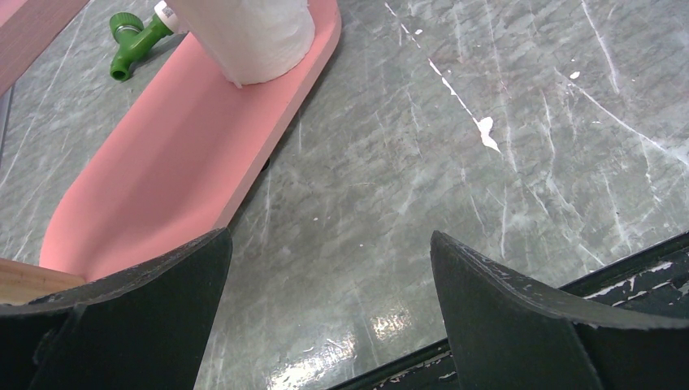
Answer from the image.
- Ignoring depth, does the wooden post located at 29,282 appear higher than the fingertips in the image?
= no
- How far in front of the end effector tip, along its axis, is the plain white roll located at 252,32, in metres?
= 0.197
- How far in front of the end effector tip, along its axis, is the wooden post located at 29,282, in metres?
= 0.024
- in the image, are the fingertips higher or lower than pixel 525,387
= higher
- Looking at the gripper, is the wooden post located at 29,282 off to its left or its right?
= left
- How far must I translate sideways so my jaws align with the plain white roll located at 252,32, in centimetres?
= 6.9 left
